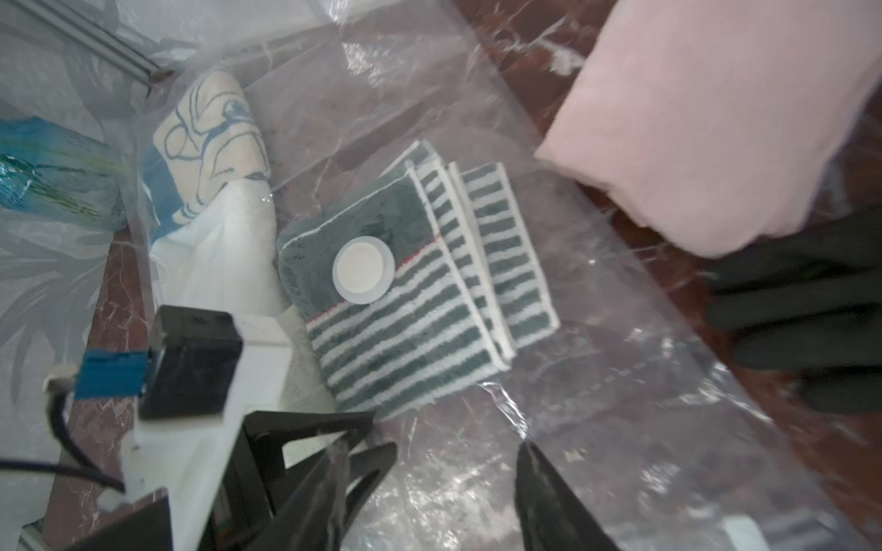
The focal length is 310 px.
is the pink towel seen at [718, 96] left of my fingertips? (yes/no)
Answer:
No.
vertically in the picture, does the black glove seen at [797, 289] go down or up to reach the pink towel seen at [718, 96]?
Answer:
Up.
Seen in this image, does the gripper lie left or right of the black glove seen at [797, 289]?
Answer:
Left.
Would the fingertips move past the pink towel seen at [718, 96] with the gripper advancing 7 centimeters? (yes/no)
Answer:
No.
